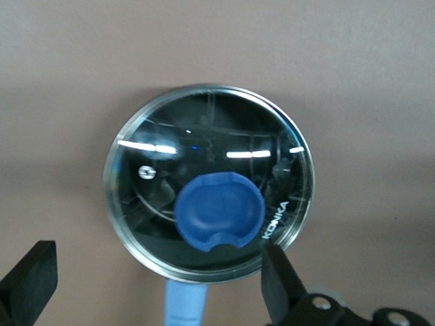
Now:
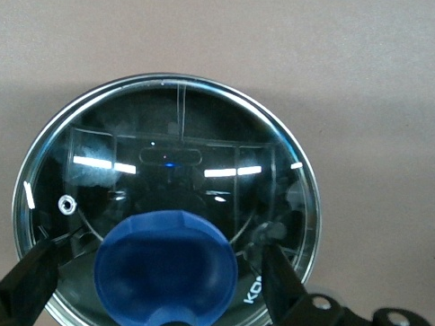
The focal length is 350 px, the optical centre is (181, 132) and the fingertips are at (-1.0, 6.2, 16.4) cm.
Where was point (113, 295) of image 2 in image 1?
[187, 225]
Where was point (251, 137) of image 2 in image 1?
[261, 128]
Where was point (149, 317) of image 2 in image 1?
[208, 239]
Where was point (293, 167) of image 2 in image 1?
[293, 151]
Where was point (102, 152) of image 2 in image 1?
[169, 136]
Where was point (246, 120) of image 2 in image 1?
[259, 116]
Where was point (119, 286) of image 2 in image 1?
[191, 220]
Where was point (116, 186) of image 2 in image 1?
[180, 162]
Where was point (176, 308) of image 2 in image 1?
[225, 234]
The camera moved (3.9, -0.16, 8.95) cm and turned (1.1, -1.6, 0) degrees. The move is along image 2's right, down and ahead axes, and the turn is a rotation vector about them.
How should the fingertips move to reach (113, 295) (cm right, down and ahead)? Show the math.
Same point in image 1: (187, 225)
Lens distortion: small
Corrected for the turn = (187, 225) rotated by (-1.1, 1.6, 0) degrees = (197, 232)
Disparity in x = 197 - 113 = 84 px
Pixels from centre = 197 - 181 = 16 px
Depth = (focal length · move right - pixels from centre · move ahead) / disparity = (350 · 3.9 - 16 · 8.95) / 84 = (1365 - 143.2) / 84 = 1221.8 / 84 = 14.5 cm
Right of the camera = (x - centre x) · depth / focal length = (113 - 181) · 14.5 / 350 = -2.8 cm
Down from the camera = (y - centre y) · depth / focal length = (295 - 132) · 14.5 / 350 = 6.8 cm
From the fingertips = (right, down, depth) - fingertips = (-2.8, 6.8, 14.5) - (-1.0, 6.2, 16.4) = (-1.8, 0.6, -1.9) cm
Between the fingers? yes
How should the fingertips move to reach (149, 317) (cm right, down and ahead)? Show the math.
Same point in image 1: (208, 239)
Lens distortion: small
Corrected for the turn = (208, 239) rotated by (-1.1, 1.6, 0) degrees = (218, 247)
Disparity in y = 247 - 317 = -70 px
Pixels from centre = 247 - 132 = 115 px
Depth = (focal length · move down - pixels from centre · move ahead) / disparity = (350 · (-0.16) - 115 · 8.95) / (-70) = (-56 - 1029.25) / (-70) = -1085.25 / (-70) = 15.5 cm
Right of the camera ≈ -1.4 cm
Down from the camera ≈ 8.3 cm
From the fingertips = (right, down, depth) - fingertips = (-1.4, 8.3, 15.5) - (-1.0, 6.2, 16.4) = (-0.4, 2.1, -0.9) cm
Between the fingers? no
